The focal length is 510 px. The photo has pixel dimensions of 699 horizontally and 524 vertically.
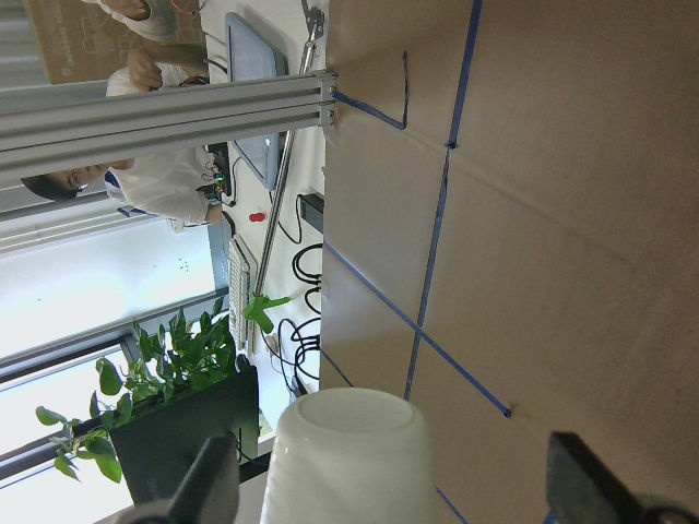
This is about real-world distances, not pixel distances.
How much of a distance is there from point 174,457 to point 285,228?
55.9 cm

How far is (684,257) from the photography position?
35.1 cm

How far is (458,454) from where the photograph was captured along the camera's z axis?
0.660 metres

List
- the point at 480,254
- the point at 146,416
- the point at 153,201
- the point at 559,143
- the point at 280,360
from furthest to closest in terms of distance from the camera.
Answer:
the point at 153,201
the point at 280,360
the point at 146,416
the point at 480,254
the point at 559,143

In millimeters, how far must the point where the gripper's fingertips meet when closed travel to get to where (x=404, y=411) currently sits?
26

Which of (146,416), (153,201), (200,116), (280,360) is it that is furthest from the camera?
(153,201)

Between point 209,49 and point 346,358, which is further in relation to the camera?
point 209,49

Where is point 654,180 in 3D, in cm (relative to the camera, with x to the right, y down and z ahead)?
(21.1, -5.7, 35.4)

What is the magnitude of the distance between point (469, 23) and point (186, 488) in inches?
17.56

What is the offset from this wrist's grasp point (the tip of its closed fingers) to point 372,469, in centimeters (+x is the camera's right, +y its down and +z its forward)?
(-0.5, 0.9, 0.4)

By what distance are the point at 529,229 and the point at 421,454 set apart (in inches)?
12.93

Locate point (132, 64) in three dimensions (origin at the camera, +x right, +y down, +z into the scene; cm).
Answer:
(-53.8, -48.4, 124.5)

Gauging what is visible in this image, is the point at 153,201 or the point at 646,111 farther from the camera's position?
the point at 153,201

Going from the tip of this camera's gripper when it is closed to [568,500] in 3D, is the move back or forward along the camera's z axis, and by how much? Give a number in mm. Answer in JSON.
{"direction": "back", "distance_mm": 30}

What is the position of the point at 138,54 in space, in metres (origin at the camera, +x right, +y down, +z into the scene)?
(-0.527, -0.513, 1.250)

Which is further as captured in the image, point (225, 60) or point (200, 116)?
point (225, 60)

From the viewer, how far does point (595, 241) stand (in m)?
0.405

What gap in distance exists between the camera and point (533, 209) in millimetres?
446

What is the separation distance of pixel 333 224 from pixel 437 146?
0.272m

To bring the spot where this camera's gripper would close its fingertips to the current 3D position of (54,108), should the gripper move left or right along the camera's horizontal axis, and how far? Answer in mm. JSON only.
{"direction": "left", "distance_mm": 300}

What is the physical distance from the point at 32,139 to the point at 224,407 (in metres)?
0.779

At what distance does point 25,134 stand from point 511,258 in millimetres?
477

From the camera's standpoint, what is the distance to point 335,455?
0.165 m

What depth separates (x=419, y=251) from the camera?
23.71 inches

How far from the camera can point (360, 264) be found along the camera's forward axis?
0.730m

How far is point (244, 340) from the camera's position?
155.7 centimetres

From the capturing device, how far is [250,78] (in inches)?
37.89
